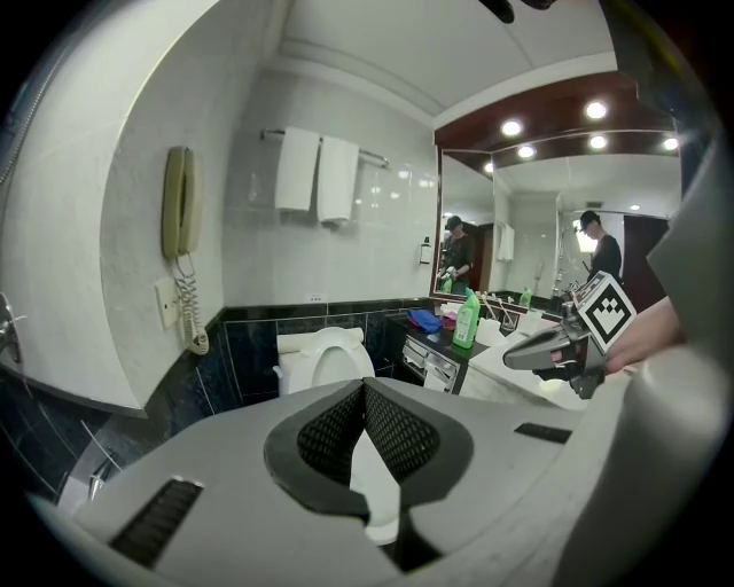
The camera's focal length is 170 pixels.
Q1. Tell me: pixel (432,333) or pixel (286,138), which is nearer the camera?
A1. pixel (286,138)

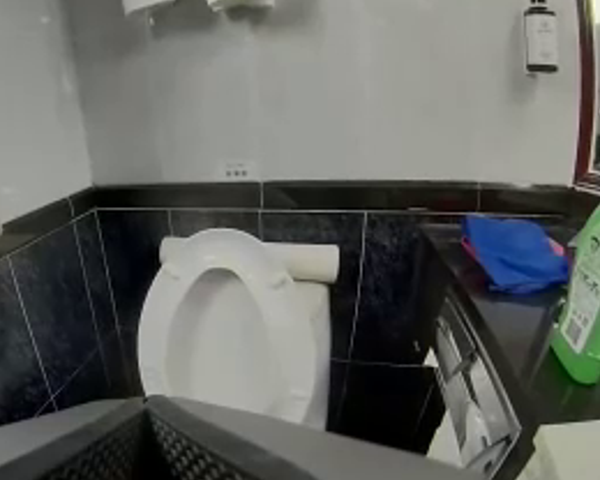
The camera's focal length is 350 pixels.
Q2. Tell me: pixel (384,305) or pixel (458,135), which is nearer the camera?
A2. pixel (458,135)

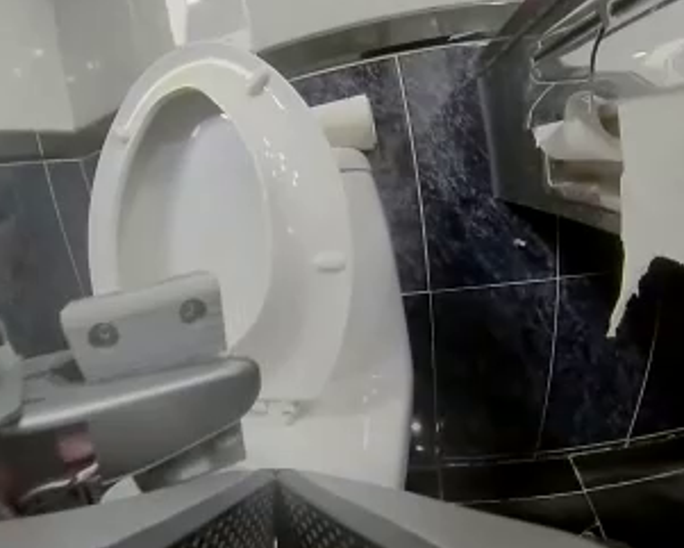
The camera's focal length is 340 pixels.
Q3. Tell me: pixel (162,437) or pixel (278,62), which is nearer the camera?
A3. pixel (162,437)

